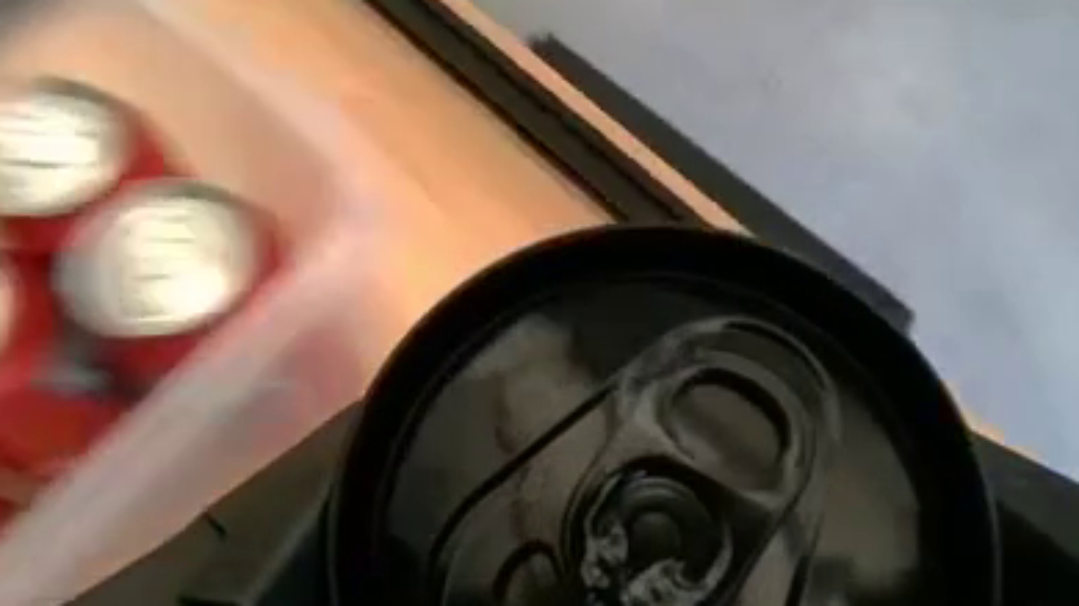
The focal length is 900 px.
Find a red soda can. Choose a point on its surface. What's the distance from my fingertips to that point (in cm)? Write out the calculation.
Where the fingertips would meet: pixel (649, 457), depth ≈ 10.9 cm
Red soda can: pixel (164, 264), depth ≈ 27.1 cm
Forward = object depth − fingertip depth = 27.1 − 10.9 = 16.2 cm
Right of the fingertips ≈ -13.1 cm
Down from the fingertips ≈ -3.1 cm
Distance = √(forward² + right² + down²) = √(16.2² + (-13.1)² + (-3.1)²) = 21.1 cm
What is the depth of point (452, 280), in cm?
39.8
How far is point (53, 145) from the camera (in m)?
0.292
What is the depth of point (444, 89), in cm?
44.4
